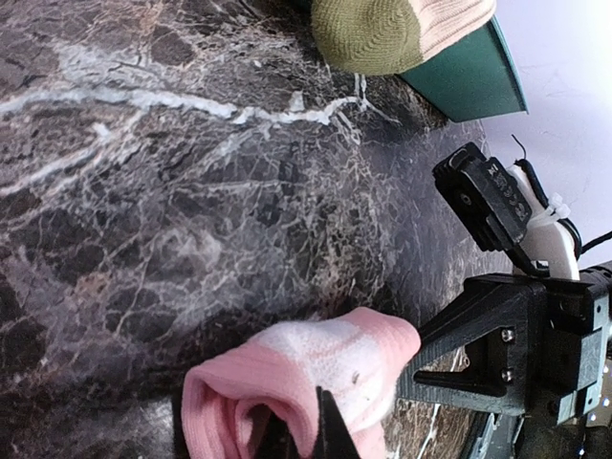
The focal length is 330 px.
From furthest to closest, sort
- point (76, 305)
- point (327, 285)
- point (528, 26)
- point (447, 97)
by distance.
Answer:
point (528, 26)
point (447, 97)
point (327, 285)
point (76, 305)

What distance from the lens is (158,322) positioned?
82 mm

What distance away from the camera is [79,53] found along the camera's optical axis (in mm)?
70

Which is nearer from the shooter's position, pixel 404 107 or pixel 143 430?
pixel 143 430

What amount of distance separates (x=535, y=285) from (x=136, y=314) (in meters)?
0.16

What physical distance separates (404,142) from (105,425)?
0.712 feet

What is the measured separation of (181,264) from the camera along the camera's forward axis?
89 mm

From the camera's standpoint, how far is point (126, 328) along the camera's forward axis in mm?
75

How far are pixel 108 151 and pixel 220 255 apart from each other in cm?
4.6

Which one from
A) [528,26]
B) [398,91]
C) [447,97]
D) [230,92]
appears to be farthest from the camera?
[528,26]

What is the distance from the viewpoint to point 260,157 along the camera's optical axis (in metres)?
0.12

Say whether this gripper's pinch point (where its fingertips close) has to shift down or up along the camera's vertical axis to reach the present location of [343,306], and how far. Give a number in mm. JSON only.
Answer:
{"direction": "up", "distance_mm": 19}

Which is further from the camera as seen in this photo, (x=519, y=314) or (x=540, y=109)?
(x=540, y=109)

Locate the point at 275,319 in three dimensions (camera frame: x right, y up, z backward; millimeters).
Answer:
(-8, -31, -112)

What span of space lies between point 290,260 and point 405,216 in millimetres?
103

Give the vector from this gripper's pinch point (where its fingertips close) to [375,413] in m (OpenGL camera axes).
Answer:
(0.026, -0.014, -0.014)

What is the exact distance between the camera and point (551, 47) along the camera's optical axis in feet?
1.25

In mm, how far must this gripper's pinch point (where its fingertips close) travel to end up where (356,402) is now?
19

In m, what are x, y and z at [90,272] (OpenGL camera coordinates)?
(-0.052, -0.010, -0.070)

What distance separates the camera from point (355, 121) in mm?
165

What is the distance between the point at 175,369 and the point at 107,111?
7.5 cm

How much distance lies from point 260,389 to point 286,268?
0.168ft

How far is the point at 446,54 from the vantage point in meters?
0.17

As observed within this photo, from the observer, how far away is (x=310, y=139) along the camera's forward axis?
137 millimetres

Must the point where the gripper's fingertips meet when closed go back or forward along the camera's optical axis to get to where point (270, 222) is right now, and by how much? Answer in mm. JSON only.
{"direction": "forward", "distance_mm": 25}

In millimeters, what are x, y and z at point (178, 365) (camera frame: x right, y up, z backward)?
(-34, -38, -84)

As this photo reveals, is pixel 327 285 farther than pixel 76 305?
Yes
